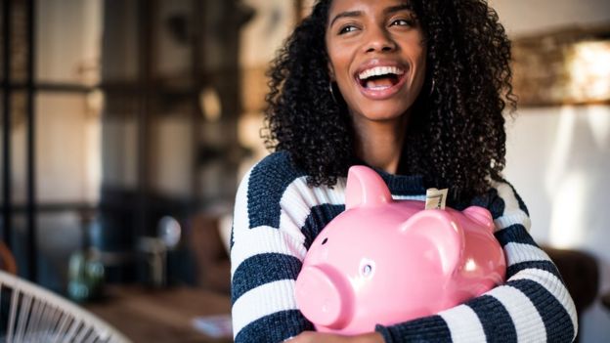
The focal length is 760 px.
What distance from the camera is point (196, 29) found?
561 cm

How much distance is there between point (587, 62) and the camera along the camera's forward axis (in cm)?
315

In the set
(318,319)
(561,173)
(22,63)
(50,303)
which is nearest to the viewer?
(318,319)

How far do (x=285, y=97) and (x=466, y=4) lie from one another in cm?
34

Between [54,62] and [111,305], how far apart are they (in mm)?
2004

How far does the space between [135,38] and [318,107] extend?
14.3 feet

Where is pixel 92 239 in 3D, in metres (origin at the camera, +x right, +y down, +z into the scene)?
(-1.49, 0.48, 5.28)

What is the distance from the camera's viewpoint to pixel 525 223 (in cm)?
117

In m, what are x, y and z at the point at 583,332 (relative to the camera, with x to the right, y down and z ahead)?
(1.17, 0.68, 3.19)

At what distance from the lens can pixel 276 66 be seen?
4.60 feet

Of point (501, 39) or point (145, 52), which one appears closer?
point (501, 39)

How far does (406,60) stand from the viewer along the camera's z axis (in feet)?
3.67

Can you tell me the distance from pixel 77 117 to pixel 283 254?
4.51m

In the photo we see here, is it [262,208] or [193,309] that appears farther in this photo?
[193,309]

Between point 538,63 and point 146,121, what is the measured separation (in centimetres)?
299

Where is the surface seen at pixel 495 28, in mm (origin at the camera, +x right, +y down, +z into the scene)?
(316, -237, 1256)

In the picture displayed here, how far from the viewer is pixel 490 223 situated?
3.43 ft

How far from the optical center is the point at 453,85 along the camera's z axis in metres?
1.20

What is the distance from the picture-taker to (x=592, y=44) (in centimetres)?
311

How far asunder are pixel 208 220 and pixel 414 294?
3836 millimetres

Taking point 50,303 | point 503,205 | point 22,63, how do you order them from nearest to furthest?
point 503,205 → point 50,303 → point 22,63

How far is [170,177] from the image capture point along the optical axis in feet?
18.2

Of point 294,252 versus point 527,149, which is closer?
point 294,252
